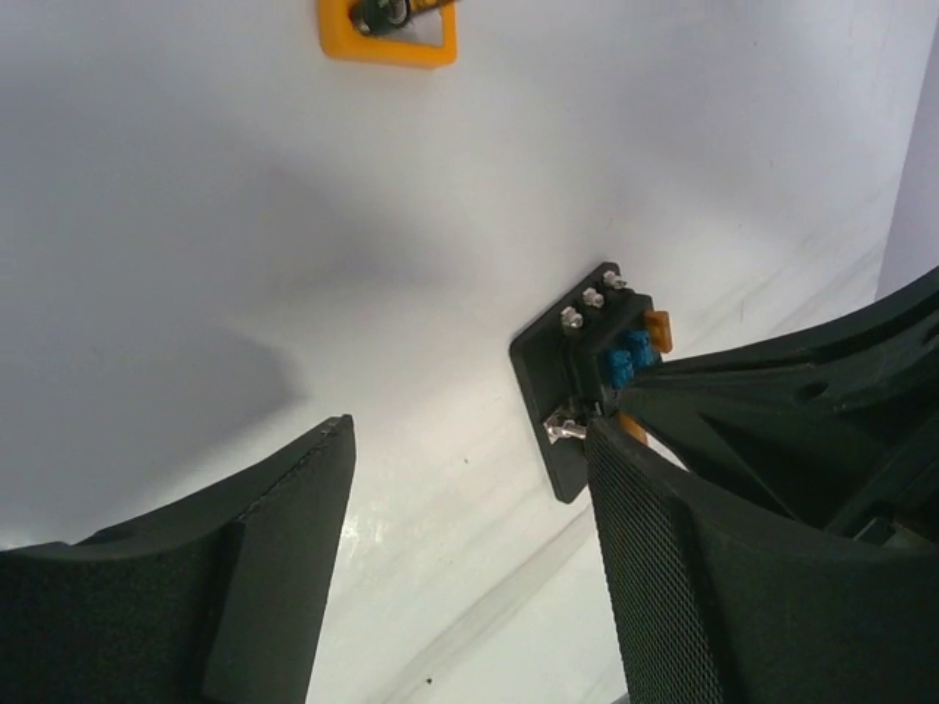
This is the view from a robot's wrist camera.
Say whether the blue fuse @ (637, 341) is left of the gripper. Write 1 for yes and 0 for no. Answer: 0
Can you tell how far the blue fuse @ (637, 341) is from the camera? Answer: 232 mm
